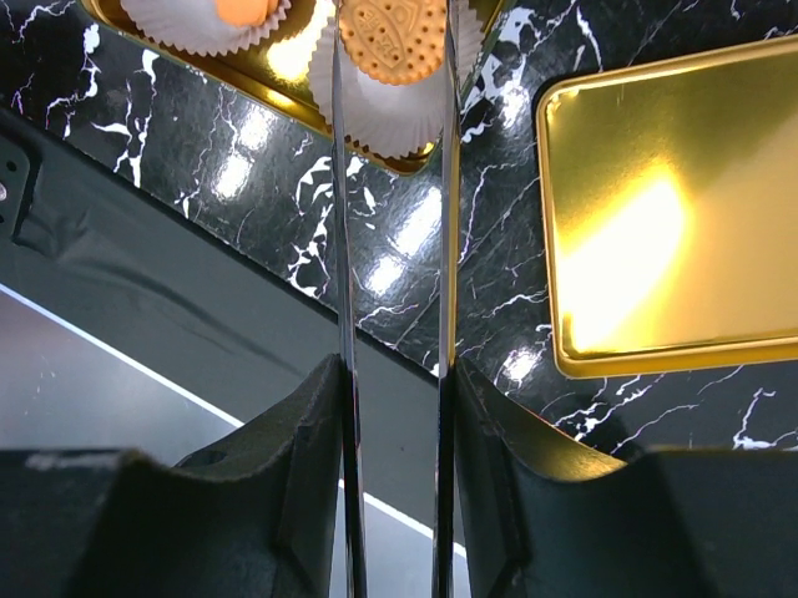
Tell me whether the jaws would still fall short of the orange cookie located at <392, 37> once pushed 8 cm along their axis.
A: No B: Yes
B
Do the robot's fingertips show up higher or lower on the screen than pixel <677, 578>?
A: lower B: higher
B
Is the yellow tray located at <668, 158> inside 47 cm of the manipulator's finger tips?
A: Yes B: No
A
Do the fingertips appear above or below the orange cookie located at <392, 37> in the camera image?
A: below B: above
A
